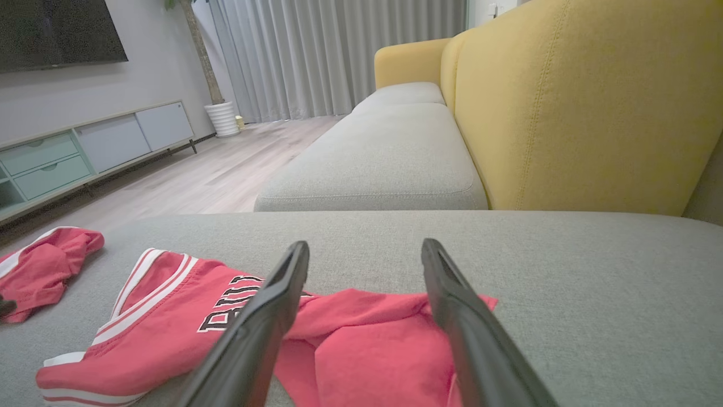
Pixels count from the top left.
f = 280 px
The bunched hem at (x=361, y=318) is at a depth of 0.19 m.
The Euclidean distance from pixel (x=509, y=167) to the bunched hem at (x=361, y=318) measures 0.47 m.
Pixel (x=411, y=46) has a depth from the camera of 2.64 m.
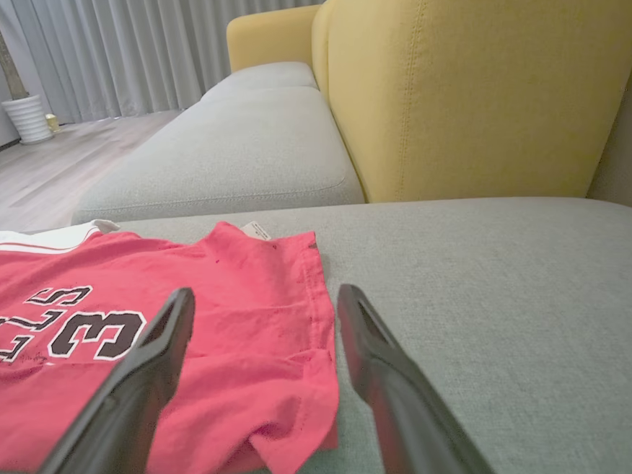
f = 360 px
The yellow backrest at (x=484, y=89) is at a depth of 0.50 m.
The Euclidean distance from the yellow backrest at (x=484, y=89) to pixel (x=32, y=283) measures 0.57 m.
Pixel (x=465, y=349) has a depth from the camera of 0.24 m.
